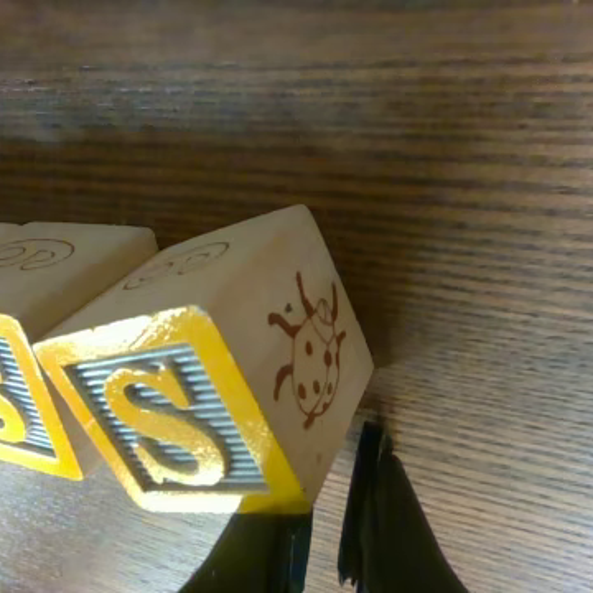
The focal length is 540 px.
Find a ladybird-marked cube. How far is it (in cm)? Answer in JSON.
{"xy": [206, 364], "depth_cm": 6.0}
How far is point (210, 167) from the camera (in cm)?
8.3
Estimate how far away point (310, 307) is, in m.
0.073
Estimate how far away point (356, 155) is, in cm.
7.3
